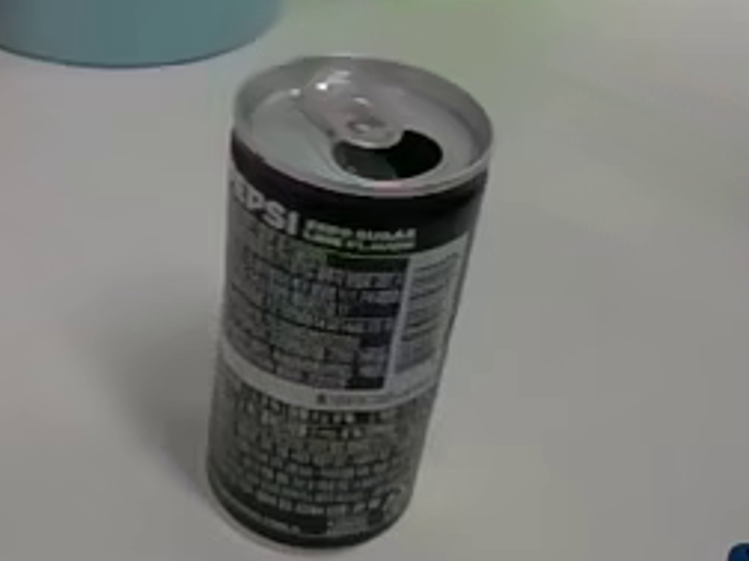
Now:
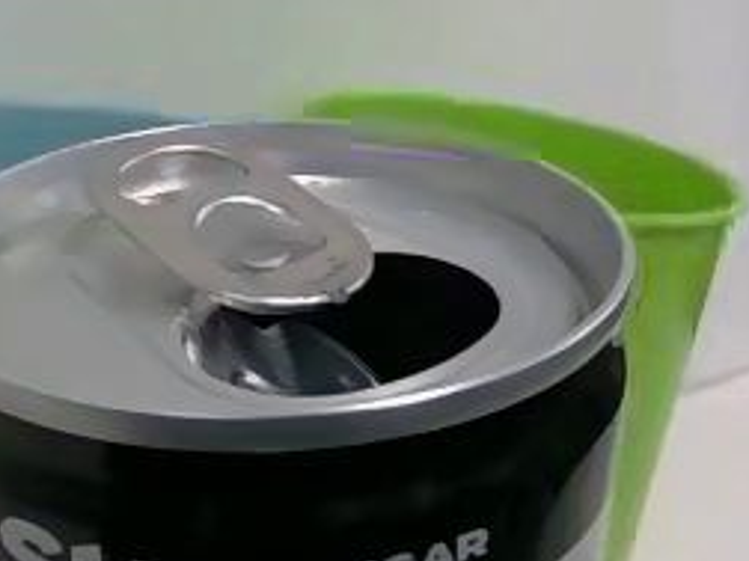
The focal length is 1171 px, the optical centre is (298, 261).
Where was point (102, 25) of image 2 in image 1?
out of view
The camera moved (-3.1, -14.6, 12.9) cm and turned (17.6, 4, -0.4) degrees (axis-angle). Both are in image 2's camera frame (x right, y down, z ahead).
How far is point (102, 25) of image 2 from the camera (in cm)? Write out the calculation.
Match in image 1: out of view, so can't triangulate
Depth by eye ≈ 41.3 cm
